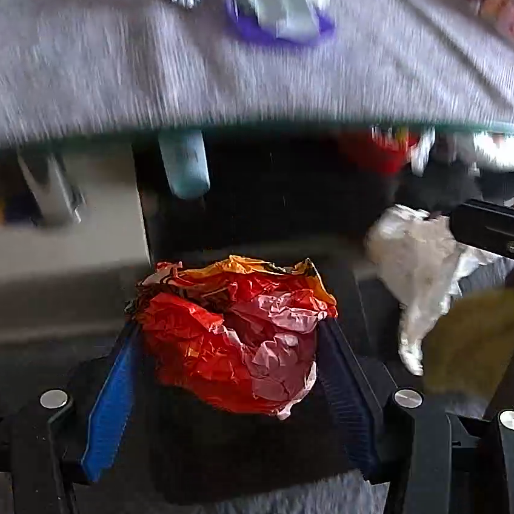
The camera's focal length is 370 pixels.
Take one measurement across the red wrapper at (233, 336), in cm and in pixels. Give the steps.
Physical span ≈ 5.1 cm
Edges: (224, 409), (243, 258)
Span in the image = √((243 - 224)² + (409 - 258)²) = 152 px
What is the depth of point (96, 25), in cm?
20.4
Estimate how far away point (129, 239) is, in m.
0.31
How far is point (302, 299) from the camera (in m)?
0.12
